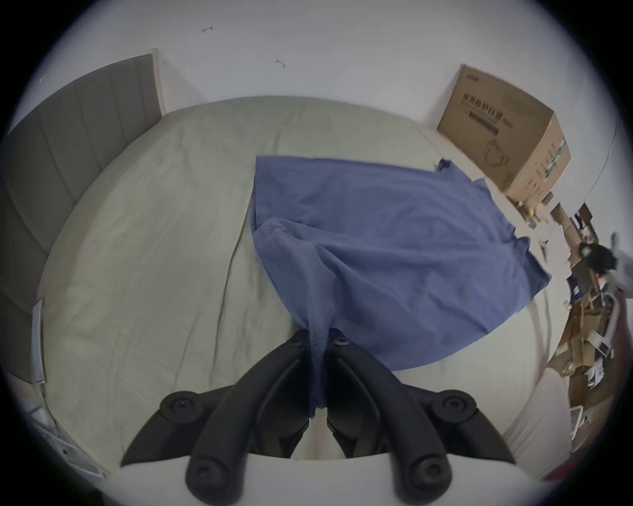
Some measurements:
[request] distance camera pixel (194, 358)
Measure in centimetres. Digits only.
[reply] 12.5
[request] Estimate the camera's range to pixel (259, 166). Measure in centimetres. Digits only.
[reply] 27.5
[request] what is distance of pixel (165, 186) to the camera
Measure in centimetres. Digits only.
[reply] 23.3
[request] Let me check the distance from pixel (283, 331) to pixel (194, 358). Measure in centimetres. Digits only.
[reply] 8.6
